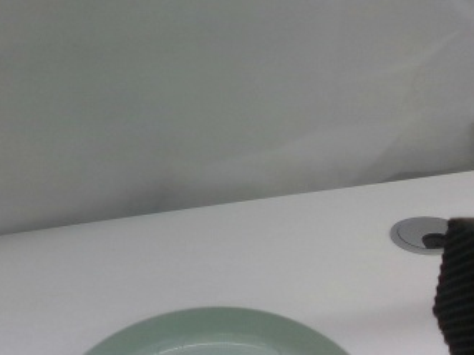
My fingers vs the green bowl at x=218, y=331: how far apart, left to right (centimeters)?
The side offset from the fingertips to the green bowl at x=218, y=331 works out to 3.6 centimeters to the right.
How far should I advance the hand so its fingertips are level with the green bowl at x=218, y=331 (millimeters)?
The along-axis distance from the fingertips to the green bowl at x=218, y=331 works out to 240 millimeters.
